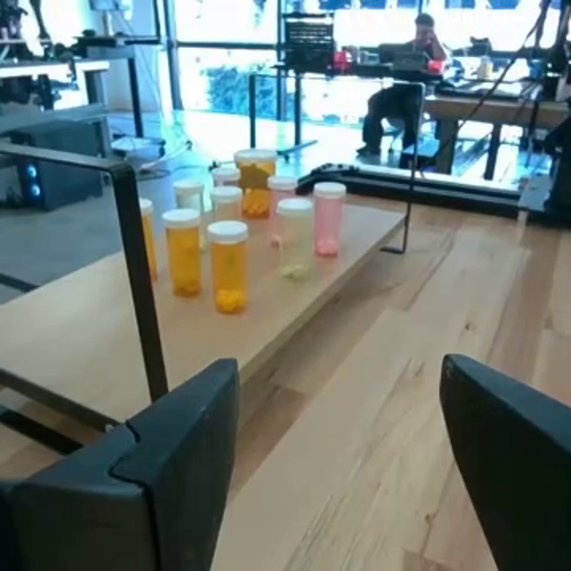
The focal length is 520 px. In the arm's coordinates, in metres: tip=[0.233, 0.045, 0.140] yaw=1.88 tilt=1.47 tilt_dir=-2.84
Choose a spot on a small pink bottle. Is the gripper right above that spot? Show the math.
Small pink bottle: at (330, 191)
Where the gripper would land: below the picture
Offset right in the picture ≈ 0.025 m
Offset up in the picture ≈ 0.350 m
Picture right, in the arm's axes = (cos(yaw), sin(yaw)) = (cos(1.88), sin(1.88)) = (-0.304, 0.953)
Picture up, in the arm's axes = (-sin(yaw), cos(yaw)) = (-0.953, -0.304)
Move = offset right * picture right + offset up * picture up = 0.025 * (-0.304, 0.953) + 0.350 * (-0.953, -0.304) = (-0.341, -0.083) m
Target = tip + move = (0.233, 0.045) + (-0.341, -0.083) = (-0.108, -0.038) m
Distance to move = sqrt((-0.341)^2 + (-0.083)^2) = 0.351 m
Lined up (within 0.02 m)? 0.351 >= 0.02, so no
